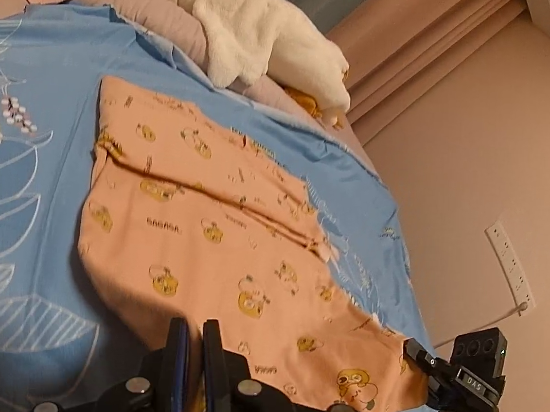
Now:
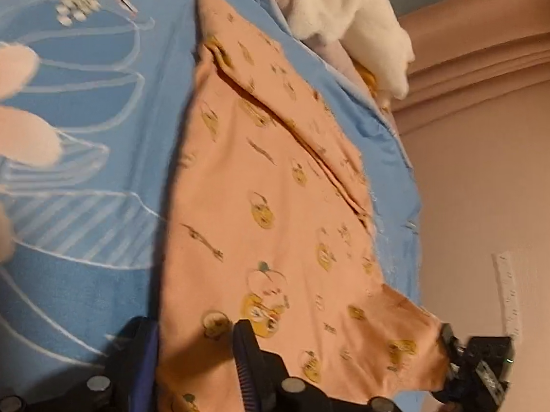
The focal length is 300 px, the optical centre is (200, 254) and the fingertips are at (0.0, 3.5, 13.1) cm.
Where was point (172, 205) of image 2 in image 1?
[72, 293]
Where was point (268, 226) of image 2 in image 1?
[172, 293]
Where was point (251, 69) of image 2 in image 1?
[151, 147]
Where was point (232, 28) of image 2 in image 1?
[130, 112]
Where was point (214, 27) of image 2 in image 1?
[106, 121]
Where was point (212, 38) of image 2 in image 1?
[103, 133]
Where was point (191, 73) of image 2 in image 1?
[89, 172]
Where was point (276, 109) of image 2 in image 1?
[179, 178]
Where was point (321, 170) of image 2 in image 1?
[249, 217]
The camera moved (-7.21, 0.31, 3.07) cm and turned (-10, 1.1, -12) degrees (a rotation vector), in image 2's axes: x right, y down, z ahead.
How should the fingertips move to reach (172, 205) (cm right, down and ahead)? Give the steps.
Match in image 1: (72, 293)
Lens distortion: too large to triangulate
Depth ≈ 13.7 cm
Right of the camera = (x - centre x) × depth / focal length = (172 - 200) × 13.7 / 300 = -1.3 cm
Down from the camera = (y - centre y) × depth / focal length = (205 - 254) × 13.7 / 300 = -2.2 cm
From the fingertips = (right, down, depth) - fingertips = (-1.3, -2.2, 13.7) - (0.0, 3.5, 13.1) = (-1.3, -5.7, 0.6) cm
Between the fingers? no
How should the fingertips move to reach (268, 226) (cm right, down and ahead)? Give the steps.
Match in image 1: (172, 293)
Lens distortion: small
Corrected for the turn = (172, 293) rotated by (10, -1.1, 12) degrees = (164, 234)
Parallax in x = 164 - 268 = -104 px
Pixels from centre = 164 - 200 = -36 px
Depth = (focal length × move right - pixels from centre × move ahead) / parallax = (300 × (-7.21) - (-36) × 3.07) / (-104) = (-2163 - (-110.52)) / (-104) = -2052.48 / (-104) = 19.7 cm
Right of the camera = (x - centre x) × depth / focal length = (268 - 200) × 19.7 / 300 = 4.5 cm
Down from the camera = (y - centre y) × depth / focal length = (226 - 254) × 19.7 / 300 = -1.8 cm
From the fingertips = (right, down, depth) - fingertips = (4.5, -1.8, 19.7) - (0.0, 3.5, 13.1) = (4.5, -5.3, 6.6) cm
Between the fingers? no
